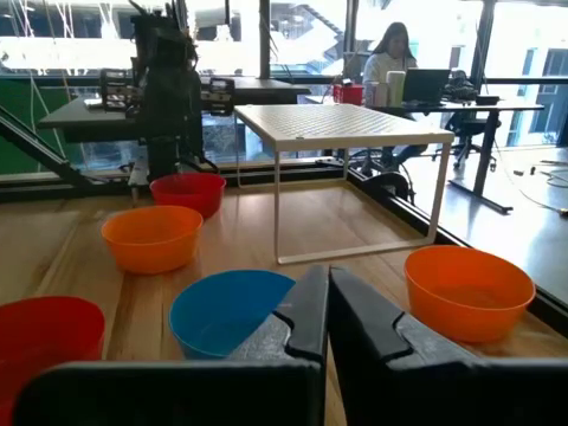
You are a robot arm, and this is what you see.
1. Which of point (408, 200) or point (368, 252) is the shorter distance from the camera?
Point (368, 252)
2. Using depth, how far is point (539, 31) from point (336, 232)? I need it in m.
4.258 meters
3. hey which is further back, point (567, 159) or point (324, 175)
Point (567, 159)
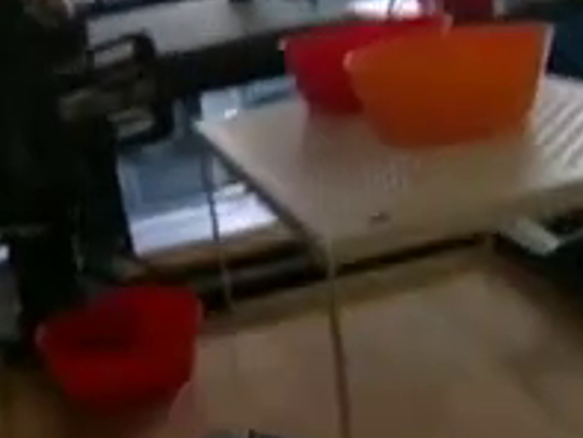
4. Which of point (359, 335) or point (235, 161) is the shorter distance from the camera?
Point (235, 161)
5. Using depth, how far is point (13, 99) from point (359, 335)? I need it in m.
0.320 meters
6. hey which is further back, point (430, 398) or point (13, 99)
Point (430, 398)
